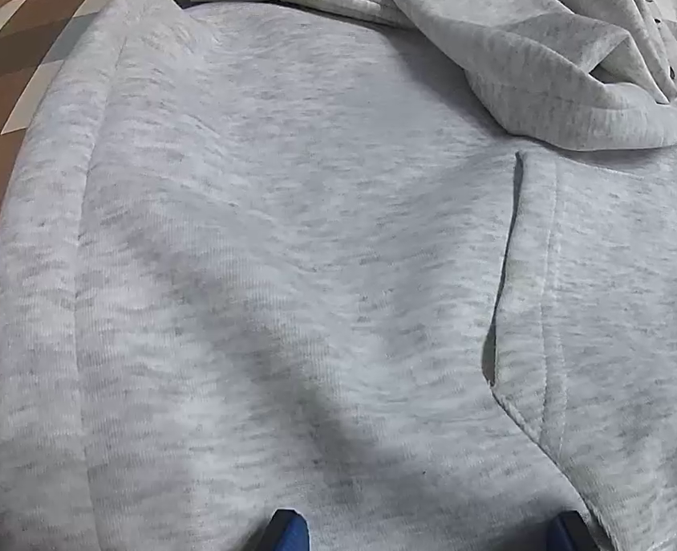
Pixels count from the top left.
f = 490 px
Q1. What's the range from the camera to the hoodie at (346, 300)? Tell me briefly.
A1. Approximately 14.9 centimetres.

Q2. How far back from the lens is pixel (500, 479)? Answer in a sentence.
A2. It's roughly 10.9 centimetres from the lens.

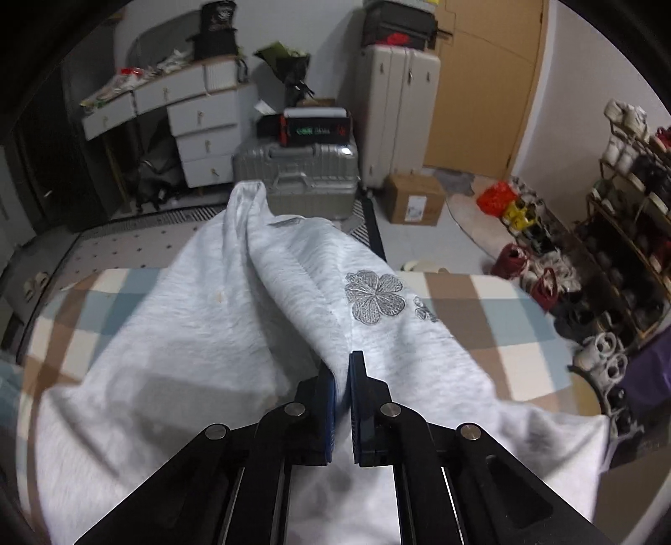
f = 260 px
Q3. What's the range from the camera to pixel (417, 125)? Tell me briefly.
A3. Approximately 85.9 centimetres.

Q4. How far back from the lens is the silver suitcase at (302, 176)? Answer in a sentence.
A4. It's roughly 83.9 centimetres from the lens.

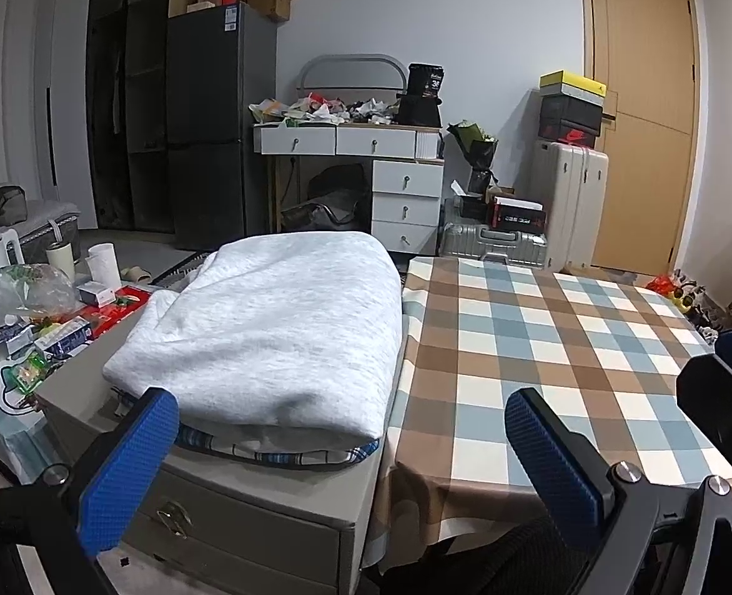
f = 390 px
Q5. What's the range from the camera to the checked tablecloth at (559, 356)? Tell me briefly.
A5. Approximately 53.9 centimetres.

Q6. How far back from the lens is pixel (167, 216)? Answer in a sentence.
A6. It's roughly 197.2 centimetres from the lens.

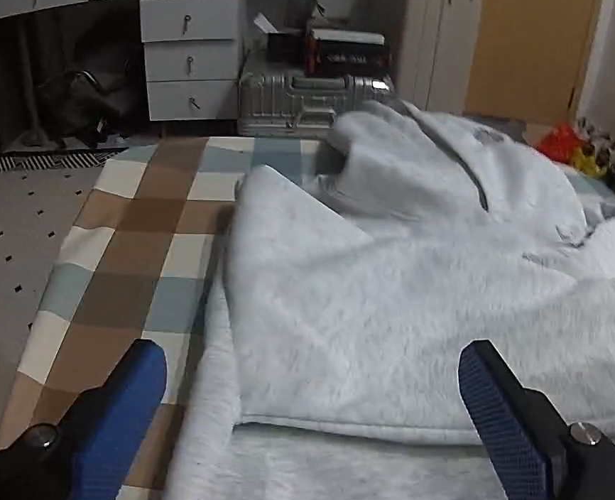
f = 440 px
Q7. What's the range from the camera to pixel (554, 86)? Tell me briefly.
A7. Approximately 189.4 centimetres.

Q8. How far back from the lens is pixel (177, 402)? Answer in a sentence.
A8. It's roughly 26.2 centimetres from the lens.

